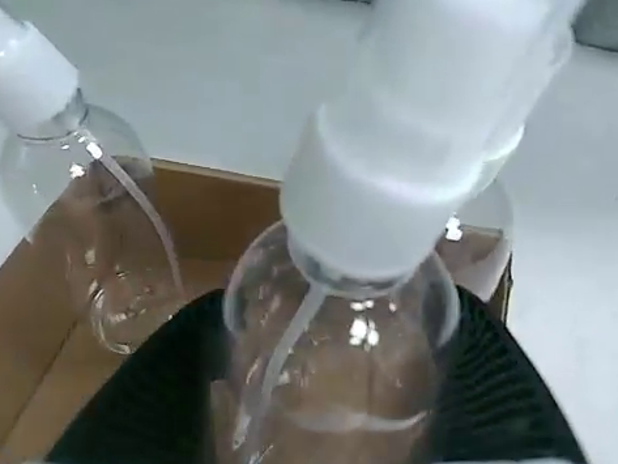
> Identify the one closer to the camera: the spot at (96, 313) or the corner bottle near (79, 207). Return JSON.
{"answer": "corner bottle near (79, 207)"}
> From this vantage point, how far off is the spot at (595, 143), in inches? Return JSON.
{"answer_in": 12}
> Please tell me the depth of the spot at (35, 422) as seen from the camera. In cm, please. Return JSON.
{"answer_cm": 22}
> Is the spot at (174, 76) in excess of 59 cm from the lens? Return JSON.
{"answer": false}
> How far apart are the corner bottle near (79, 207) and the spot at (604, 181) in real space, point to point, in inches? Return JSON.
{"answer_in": 9}
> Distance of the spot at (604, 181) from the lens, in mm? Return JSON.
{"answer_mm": 285}
